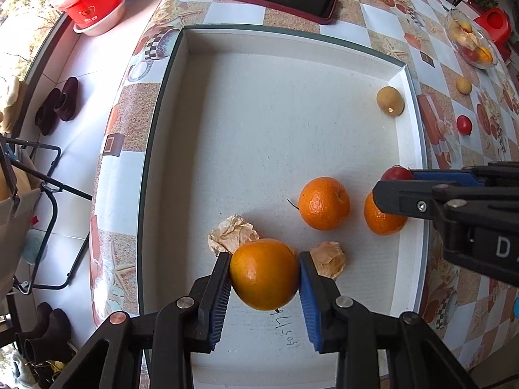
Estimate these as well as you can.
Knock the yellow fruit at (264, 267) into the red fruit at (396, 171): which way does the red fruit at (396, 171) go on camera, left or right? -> Right
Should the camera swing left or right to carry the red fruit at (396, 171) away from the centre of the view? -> Left
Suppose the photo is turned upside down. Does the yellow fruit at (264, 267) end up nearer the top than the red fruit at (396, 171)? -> Yes
